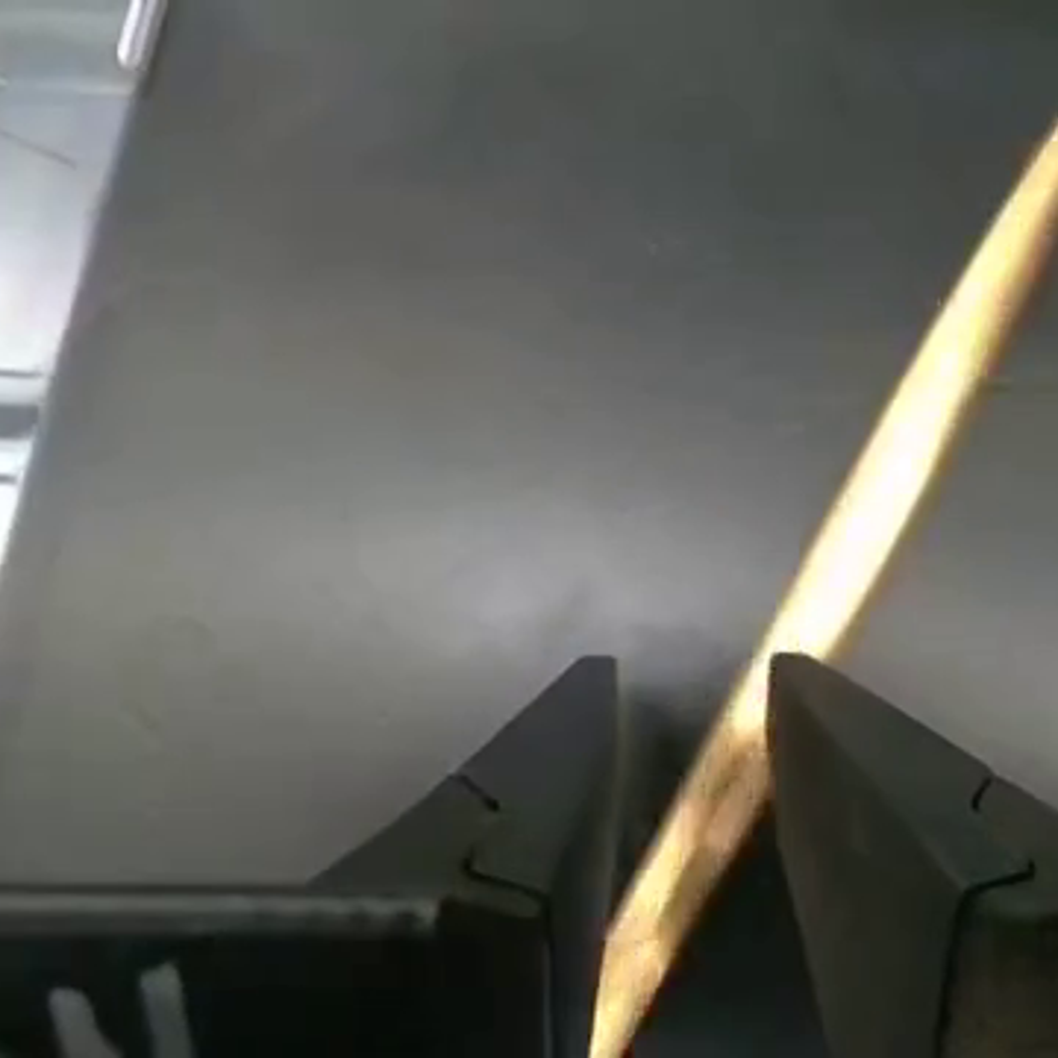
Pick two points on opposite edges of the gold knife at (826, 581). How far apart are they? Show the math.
Physical size ≈ 1.1 cm
Edge pixels: (801, 568), (869, 604)
Size in pixels = √((869 - 801)² + (604 - 568)²) = 77 px
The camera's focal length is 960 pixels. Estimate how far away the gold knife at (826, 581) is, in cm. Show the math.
Depth = focal length · physical size / size in pixels = 960 · 1.1 / 77 = 13.7 cm
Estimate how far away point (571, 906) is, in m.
0.069
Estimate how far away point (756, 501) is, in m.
0.141
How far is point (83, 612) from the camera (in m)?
0.152
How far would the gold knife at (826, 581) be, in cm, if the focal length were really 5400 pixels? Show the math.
Depth = focal length · physical size / size in pixels = 5400 · 1.1 / 77 = 77.1 cm
